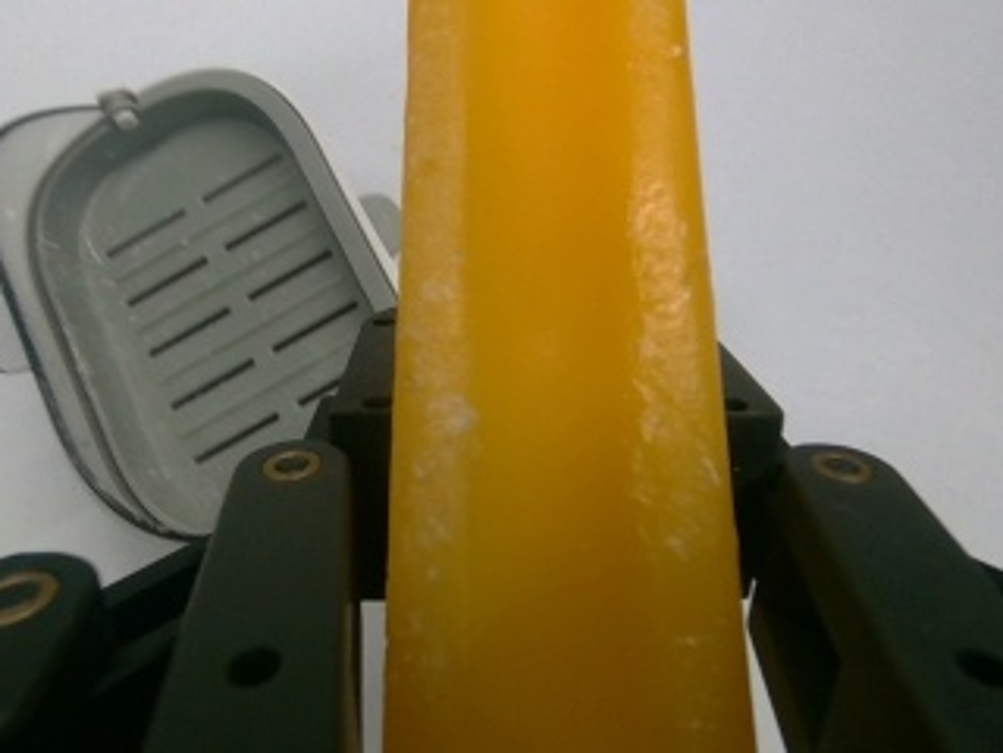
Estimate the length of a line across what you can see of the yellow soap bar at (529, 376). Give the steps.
Actual size ≈ 3.6 cm
Opposite edges: (396, 376), (719, 376)
Size in pixels = 719 − 396 = 323 px
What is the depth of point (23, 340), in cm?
14.4
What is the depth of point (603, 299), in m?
0.076
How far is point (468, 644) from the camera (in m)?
0.067
